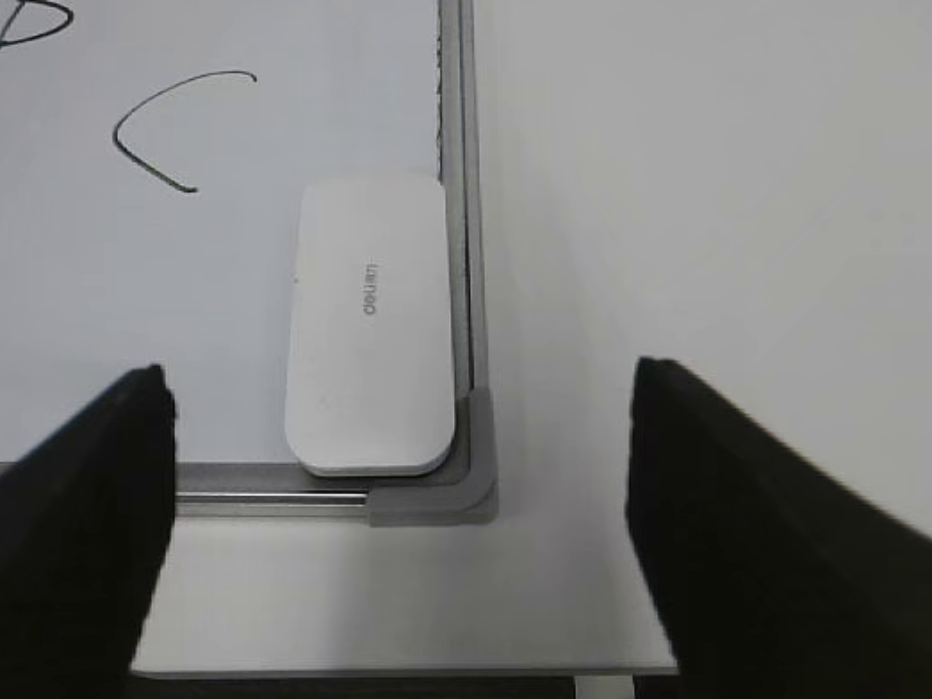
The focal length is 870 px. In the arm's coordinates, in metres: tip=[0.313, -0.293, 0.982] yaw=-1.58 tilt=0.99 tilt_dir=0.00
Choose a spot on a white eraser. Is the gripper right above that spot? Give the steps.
White eraser: at (369, 327)
Spot straight below the gripper: (396, 647)
Offset right in the image ≈ -0.009 m
Offset up in the image ≈ 0.108 m
Image right, in the arm's axes = (cos(yaw), sin(yaw)) = (cos(-1.58), sin(-1.58)) = (-0.009, -1.000)
Image up, in the arm's axes = (-sin(yaw), cos(yaw)) = (1.000, -0.009)
Move = offset right × image right + offset up × image up = -0.009 × (-0.009, -1.000) + 0.108 × (1.000, -0.009) = (0.108, 0.008) m
Target = tip + move = (0.313, -0.293) + (0.108, 0.008) = (0.421, -0.285) m
Length of the move = √(0.108² + 0.008²) = 0.108 m
Lined up (within 0.02 m)? 0.108 ≥ 0.02, so no
